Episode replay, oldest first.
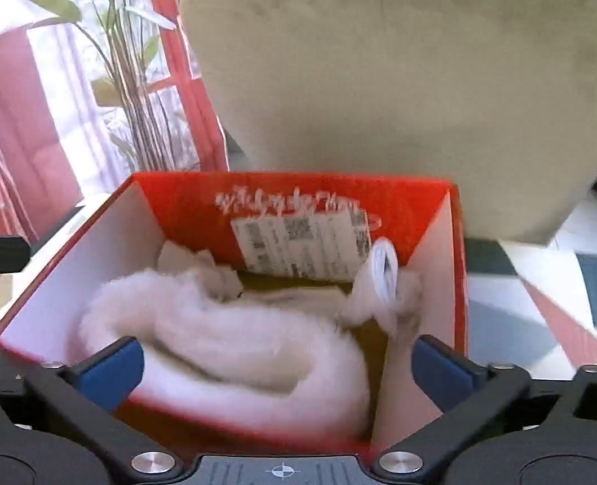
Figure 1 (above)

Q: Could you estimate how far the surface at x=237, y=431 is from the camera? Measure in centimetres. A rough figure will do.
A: About 18 centimetres.
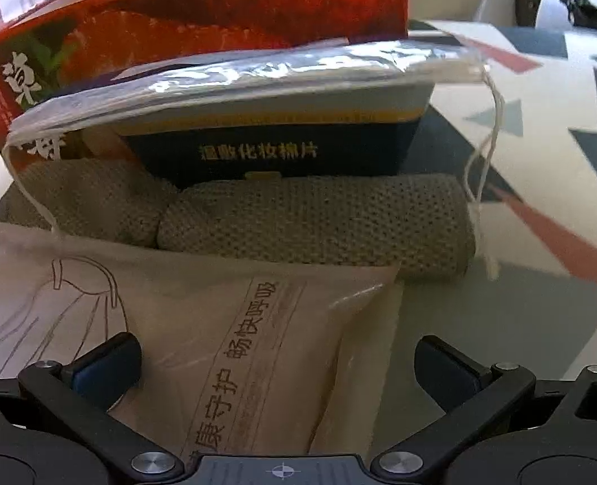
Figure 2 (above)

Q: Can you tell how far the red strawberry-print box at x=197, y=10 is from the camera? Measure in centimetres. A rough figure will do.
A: Its depth is about 20 centimetres.
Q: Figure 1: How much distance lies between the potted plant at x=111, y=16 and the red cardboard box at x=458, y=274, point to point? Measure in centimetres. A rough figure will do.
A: Close to 69 centimetres.
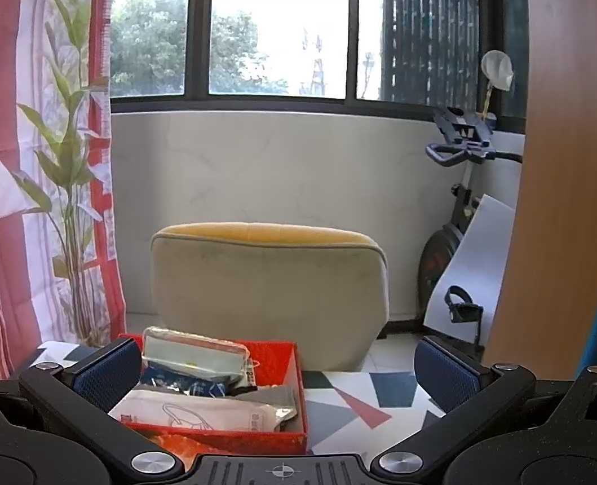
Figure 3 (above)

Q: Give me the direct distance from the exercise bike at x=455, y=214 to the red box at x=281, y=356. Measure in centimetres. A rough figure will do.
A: Straight line: 121 centimetres.
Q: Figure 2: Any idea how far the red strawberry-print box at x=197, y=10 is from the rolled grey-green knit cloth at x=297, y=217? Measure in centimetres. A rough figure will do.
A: My estimate is 12 centimetres.
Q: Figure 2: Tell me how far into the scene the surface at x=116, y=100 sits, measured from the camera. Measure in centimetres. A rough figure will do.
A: The camera is 12 centimetres from the surface at x=116, y=100.
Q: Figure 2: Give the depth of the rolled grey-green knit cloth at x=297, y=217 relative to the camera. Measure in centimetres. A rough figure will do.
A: About 19 centimetres from the camera.
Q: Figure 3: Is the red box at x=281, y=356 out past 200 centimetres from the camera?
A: no
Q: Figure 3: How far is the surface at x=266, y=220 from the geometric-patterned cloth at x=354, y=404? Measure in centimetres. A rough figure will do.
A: It's about 131 centimetres.
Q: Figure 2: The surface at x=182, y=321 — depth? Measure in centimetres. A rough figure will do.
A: About 16 centimetres.
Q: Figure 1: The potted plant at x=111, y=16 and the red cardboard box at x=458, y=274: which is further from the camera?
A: I'd go with the potted plant.
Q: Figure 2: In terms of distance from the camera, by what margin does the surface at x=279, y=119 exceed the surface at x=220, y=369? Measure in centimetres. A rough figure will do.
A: 4 centimetres more distance.
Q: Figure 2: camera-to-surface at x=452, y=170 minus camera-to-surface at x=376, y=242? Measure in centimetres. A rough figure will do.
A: I'd say 7 centimetres.
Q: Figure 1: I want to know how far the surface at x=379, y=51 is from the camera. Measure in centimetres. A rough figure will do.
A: It's about 31 centimetres away.
